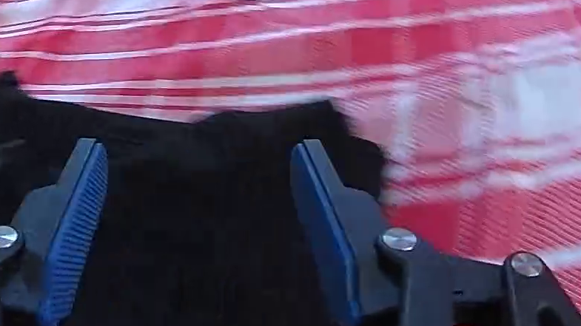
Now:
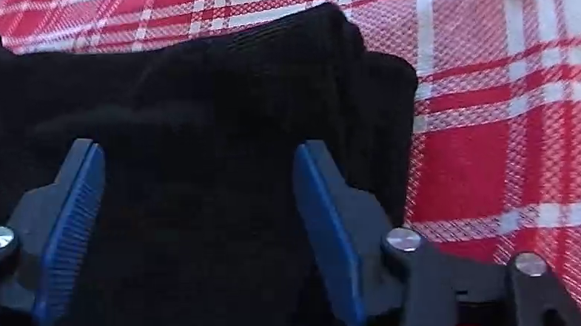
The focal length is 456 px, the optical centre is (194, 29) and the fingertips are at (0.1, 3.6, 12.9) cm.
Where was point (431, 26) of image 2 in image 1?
[405, 122]
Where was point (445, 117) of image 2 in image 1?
[410, 193]
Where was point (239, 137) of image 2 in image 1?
[240, 182]
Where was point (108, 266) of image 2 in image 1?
[111, 277]
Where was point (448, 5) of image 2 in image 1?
[421, 106]
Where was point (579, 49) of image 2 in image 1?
[524, 148]
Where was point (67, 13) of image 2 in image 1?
[79, 69]
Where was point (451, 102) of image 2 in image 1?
[416, 181]
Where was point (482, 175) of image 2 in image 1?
[438, 237]
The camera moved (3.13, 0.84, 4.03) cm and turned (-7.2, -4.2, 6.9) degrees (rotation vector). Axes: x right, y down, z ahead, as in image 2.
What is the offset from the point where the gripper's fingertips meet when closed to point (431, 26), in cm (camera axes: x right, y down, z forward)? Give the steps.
Same point in image 1: (405, 122)
Lens distortion: too large to triangulate
Depth ≈ 16.6 cm
Right of the camera ≈ 9.6 cm
Down from the camera ≈ -0.1 cm
From the fingertips = (right, down, depth) - fingertips = (9.6, -0.1, 16.6) - (0.1, 3.6, 12.9) = (9.5, -3.7, 3.7) cm
Between the fingers? no
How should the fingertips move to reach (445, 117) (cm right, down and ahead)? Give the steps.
Same point in image 1: (410, 193)
Lens distortion: too large to triangulate
Depth ≈ 14.1 cm
Right of the camera ≈ 8.8 cm
Down from the camera ≈ 3.1 cm
From the fingertips = (right, down, depth) - fingertips = (8.8, 3.1, 14.1) - (0.1, 3.6, 12.9) = (8.7, -0.5, 1.2) cm
Between the fingers? no
